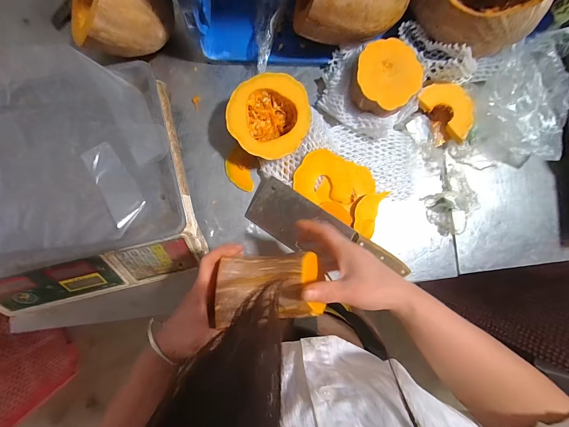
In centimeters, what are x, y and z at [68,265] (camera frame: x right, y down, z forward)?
(-32.1, 7.7, 39.8)

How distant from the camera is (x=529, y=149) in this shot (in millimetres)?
492

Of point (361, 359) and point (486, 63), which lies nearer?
point (361, 359)

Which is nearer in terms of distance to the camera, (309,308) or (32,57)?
(309,308)

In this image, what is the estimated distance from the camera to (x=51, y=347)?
108.4cm

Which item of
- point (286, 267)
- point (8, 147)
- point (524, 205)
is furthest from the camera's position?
point (524, 205)

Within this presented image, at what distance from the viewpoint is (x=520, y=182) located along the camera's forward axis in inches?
21.73

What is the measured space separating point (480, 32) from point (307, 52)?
0.906 feet

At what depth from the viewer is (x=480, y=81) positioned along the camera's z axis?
513 millimetres

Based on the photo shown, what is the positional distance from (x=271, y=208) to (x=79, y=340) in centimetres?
130.1

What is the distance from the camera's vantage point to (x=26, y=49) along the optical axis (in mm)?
340

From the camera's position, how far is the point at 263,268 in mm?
320

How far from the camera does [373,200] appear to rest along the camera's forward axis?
19.43 inches

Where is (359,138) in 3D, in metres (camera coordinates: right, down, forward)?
(0.142, -0.141, 0.505)

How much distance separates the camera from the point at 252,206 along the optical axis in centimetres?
47.8

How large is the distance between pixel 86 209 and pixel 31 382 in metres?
1.116

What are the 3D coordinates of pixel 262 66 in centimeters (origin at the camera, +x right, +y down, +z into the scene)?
(-4.0, -26.9, 48.9)

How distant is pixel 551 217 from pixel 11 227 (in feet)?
3.073

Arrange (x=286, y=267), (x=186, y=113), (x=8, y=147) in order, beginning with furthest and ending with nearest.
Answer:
(x=186, y=113) → (x=8, y=147) → (x=286, y=267)

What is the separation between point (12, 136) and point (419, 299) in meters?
0.553

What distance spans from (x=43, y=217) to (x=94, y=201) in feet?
0.237

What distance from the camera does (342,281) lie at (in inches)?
11.04

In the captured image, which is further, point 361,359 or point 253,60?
point 253,60
